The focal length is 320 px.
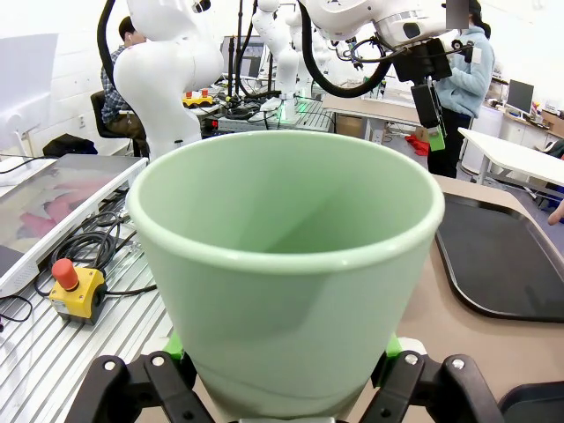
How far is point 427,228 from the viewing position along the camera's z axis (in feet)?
0.204

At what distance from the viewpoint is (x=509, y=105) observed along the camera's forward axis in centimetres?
299.0

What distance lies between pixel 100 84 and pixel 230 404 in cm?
341.2

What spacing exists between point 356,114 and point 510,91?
3.026 meters

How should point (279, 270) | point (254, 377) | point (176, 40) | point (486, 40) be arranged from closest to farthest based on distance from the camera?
1. point (279, 270)
2. point (254, 377)
3. point (176, 40)
4. point (486, 40)

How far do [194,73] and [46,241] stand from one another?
44.1 cm

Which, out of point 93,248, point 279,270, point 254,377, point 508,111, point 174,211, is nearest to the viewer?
point 279,270

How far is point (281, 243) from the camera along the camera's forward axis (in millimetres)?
135

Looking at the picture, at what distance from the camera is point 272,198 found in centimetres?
12.7

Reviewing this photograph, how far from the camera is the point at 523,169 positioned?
3.067 feet

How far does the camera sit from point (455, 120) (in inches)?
67.13

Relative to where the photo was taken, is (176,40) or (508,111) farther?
(508,111)

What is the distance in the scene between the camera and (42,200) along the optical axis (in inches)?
25.42

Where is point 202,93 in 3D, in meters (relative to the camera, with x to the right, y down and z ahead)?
(-0.465, -0.716, 1.684)

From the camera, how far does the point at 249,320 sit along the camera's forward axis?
60mm

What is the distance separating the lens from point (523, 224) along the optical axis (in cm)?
53.5

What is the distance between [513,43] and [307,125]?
3.850 meters

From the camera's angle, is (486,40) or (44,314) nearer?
(44,314)

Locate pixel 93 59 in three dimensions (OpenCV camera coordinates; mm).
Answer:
(-1829, -1539, 2401)

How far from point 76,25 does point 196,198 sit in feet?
10.414

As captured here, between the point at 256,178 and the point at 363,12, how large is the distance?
41.3 centimetres

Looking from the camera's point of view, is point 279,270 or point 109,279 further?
point 109,279

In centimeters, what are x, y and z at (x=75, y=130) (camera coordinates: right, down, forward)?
(-195.2, -82.6, 245.0)
